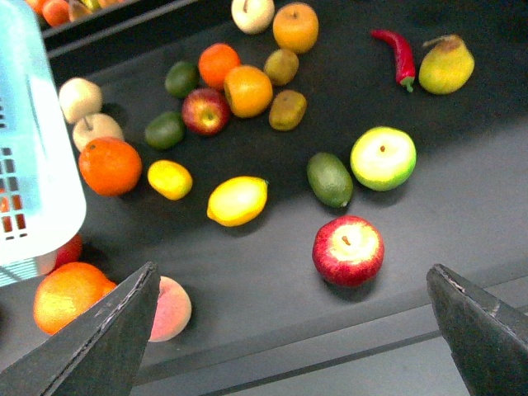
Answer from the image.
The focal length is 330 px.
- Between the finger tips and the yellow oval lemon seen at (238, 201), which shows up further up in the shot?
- The yellow oval lemon seen at (238, 201)
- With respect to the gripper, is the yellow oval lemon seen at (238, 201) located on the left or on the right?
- Left
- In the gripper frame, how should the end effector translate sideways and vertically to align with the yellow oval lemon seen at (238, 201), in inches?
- 1.7 in left, 6.1 in down
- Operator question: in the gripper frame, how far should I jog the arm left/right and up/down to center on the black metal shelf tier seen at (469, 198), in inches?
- 10.4 in right, 5.6 in down
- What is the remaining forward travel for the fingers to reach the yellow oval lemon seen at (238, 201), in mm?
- Approx. 313 mm
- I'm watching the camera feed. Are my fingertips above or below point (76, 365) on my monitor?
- Above
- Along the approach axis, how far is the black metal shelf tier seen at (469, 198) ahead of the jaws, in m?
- Approx. 0.302 m
